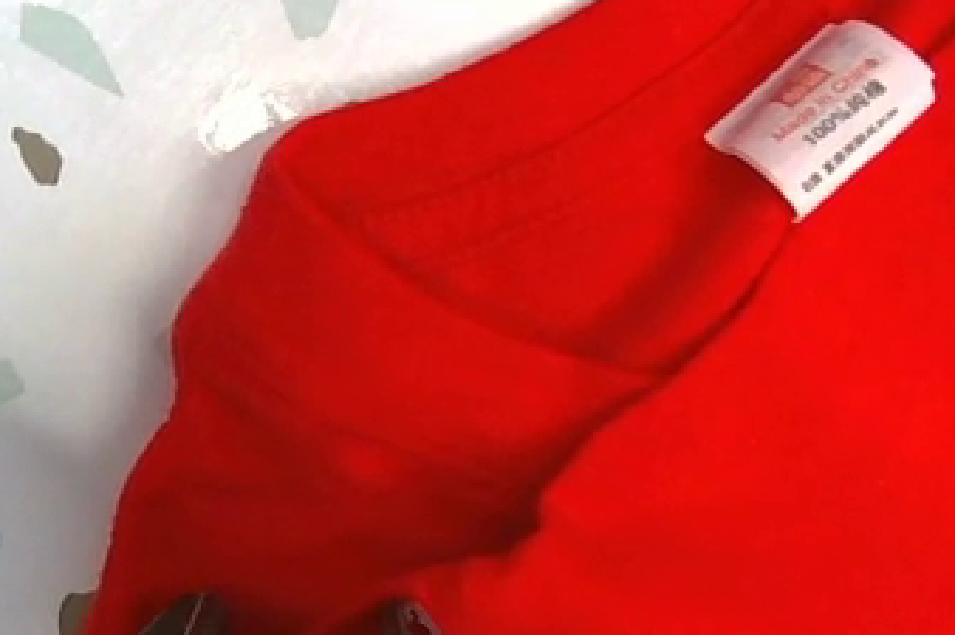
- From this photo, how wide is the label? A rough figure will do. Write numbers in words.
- three centimetres
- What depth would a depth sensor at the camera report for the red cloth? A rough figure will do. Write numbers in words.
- nineteen centimetres
